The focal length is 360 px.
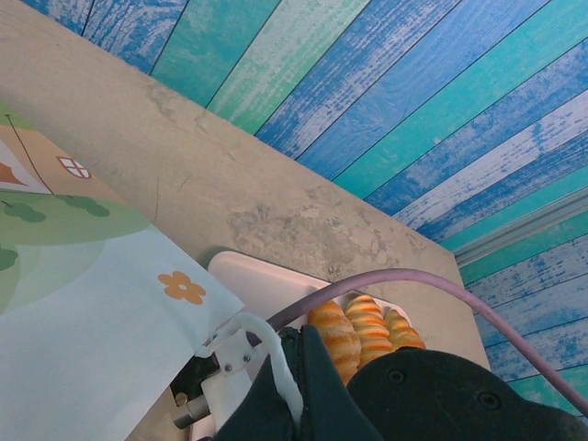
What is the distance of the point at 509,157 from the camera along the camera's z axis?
70.3 centimetres

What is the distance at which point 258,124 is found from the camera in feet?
2.023

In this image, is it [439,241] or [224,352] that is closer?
[224,352]

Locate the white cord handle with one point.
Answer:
(282,370)

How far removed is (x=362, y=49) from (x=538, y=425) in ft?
1.729

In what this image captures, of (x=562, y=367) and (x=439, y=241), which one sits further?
(x=439, y=241)

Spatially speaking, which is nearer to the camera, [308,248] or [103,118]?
[103,118]

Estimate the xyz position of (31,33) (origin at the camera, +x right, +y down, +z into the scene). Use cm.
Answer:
(-31.4, -22.3, 42.2)

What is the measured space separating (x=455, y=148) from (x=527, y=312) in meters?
0.416

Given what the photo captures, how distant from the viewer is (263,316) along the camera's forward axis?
1.420 feet

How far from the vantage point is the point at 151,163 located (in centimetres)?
44.2

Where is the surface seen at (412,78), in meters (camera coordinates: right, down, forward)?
(0.184, -0.225, 0.564)

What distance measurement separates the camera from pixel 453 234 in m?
0.896

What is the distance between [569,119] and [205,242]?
2.182ft

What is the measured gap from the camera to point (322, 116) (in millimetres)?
611

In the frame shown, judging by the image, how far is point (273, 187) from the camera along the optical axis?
1.882 feet

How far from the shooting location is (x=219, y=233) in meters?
0.456

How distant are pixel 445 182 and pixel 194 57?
1.768 ft
